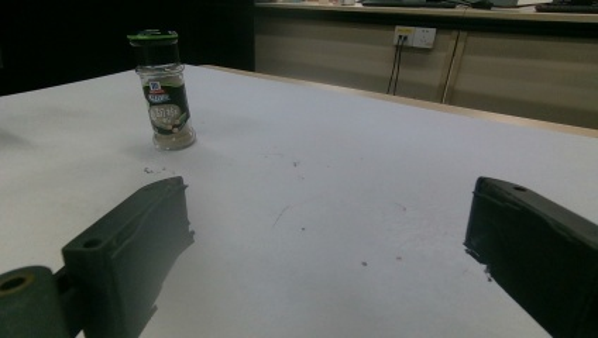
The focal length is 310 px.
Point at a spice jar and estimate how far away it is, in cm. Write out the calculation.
Pixel: (158, 69)
Edges: (150, 30), (180, 148)
Size in the image = sqrt((180 - 150)**2 + (148 - 30)**2) = 122 px
Physical size ~ 10.8 cm
Depth = focal length * physical size / size in the image = 310 * 10.8 / 122 = 27.4 cm
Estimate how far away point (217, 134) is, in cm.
33.6
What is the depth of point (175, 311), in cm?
15.2
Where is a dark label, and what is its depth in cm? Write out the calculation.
Pixel: (165, 95)
Edges: (163, 83), (172, 133)
Size in the image = sqrt((172 - 163)**2 + (133 - 83)**2) = 51 px
Physical size ~ 4.7 cm
Depth = focal length * physical size / size in the image = 310 * 4.7 / 51 = 28.6 cm
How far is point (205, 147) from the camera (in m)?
0.309
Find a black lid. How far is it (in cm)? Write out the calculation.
Pixel: (153, 41)
Edges: (134, 48), (176, 45)
Size in the image = sqrt((176 - 134)**2 + (48 - 45)**2) = 42 px
Physical size ~ 3.5 cm
Depth = focal length * physical size / size in the image = 310 * 3.5 / 42 = 25.8 cm
